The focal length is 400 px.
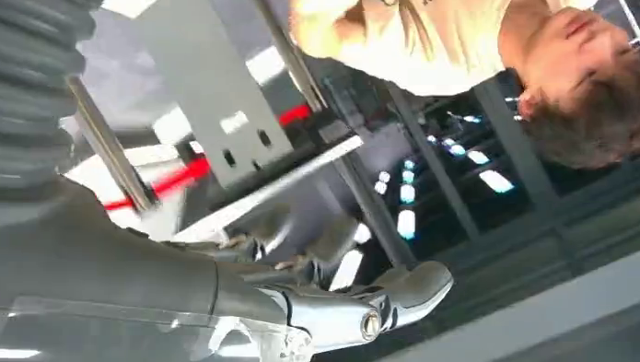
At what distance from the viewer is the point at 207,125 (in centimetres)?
101.0

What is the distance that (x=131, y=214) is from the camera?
1241mm

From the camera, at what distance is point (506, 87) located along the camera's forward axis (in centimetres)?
299.2

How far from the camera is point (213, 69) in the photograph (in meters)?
1.011

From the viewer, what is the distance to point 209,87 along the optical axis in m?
1.011

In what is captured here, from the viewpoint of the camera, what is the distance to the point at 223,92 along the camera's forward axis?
1.007 meters

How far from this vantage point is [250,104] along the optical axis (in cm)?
100.0
